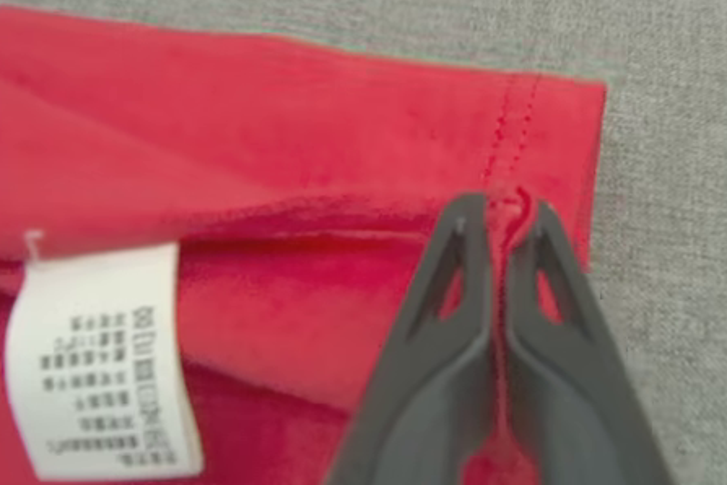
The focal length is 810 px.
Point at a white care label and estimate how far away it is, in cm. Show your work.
Pixel: (98, 394)
Edge pixels: (84, 256), (111, 479)
Span in the image = √((111 − 84)² + (479 − 256)²) = 225 px
Actual span ≈ 3.1 cm
Distance from the camera = focal length × actual span / span in the image = 810 × 3.1 / 225 = 11.2 cm
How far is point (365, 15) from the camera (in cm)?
18.3
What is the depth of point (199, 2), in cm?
18.5
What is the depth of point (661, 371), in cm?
14.0
